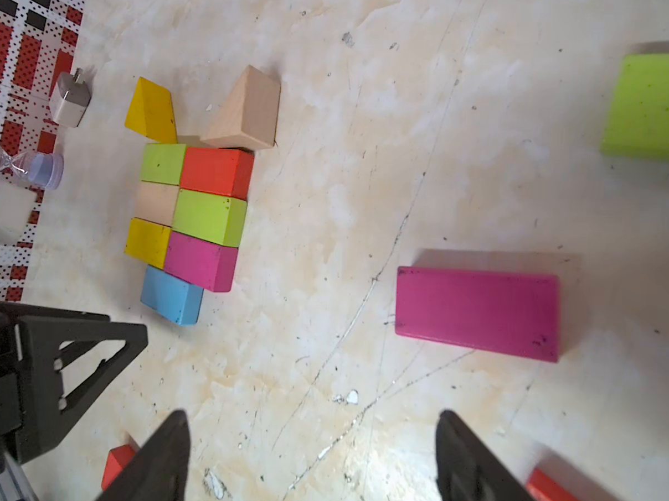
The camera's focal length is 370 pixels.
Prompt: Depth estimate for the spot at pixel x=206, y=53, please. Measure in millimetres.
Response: Roughly 289 millimetres.

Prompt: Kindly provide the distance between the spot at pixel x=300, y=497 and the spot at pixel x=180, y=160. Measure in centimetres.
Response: Around 22.2 centimetres.

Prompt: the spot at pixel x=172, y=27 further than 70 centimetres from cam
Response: no

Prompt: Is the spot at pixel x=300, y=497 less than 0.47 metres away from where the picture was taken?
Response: yes

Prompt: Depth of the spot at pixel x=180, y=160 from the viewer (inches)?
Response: 10.7 inches or so.

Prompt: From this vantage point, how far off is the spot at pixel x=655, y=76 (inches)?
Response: I'd estimate 5.0 inches.

